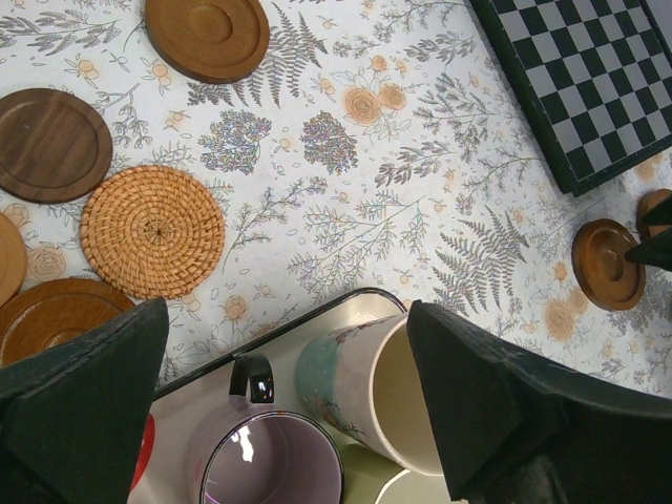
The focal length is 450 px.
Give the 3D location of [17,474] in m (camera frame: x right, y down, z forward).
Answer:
(-0.048, 0.033, 0.063)

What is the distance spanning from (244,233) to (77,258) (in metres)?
0.129

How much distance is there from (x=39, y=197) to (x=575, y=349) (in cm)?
54.0

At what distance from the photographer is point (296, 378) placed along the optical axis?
0.358 m

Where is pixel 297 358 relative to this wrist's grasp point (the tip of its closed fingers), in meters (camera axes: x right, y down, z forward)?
(-0.017, 0.067, 0.221)

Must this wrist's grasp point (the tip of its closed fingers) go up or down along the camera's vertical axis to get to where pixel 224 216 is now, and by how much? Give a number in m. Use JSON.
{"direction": "up", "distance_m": 0.050}

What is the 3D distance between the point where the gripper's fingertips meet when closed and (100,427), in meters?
0.069

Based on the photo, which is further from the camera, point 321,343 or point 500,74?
point 500,74

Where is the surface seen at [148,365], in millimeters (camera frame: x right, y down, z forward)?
(-54, 33, 124)

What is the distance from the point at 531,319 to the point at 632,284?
0.539 feet

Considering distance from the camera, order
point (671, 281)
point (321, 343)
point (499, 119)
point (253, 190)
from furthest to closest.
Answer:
point (671, 281)
point (499, 119)
point (253, 190)
point (321, 343)

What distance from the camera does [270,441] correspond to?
0.338m

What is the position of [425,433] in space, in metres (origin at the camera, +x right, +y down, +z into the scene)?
(0.054, 0.110, 0.277)

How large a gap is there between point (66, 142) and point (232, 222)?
13.8cm

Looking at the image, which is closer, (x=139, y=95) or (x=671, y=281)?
(x=139, y=95)

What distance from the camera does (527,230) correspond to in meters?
0.522

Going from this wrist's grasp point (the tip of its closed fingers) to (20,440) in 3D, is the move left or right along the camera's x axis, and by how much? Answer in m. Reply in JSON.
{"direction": "left", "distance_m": 0.032}

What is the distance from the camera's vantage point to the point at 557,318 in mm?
513

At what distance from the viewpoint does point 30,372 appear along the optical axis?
0.078 m

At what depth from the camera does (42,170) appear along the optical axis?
1.017 feet

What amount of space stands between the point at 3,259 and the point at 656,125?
0.760m

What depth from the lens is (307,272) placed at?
393 mm

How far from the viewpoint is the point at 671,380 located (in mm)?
576

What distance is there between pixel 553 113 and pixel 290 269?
378 millimetres

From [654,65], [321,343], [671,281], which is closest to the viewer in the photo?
[321,343]

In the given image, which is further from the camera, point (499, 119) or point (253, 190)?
point (499, 119)

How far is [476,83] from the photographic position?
21.03 inches
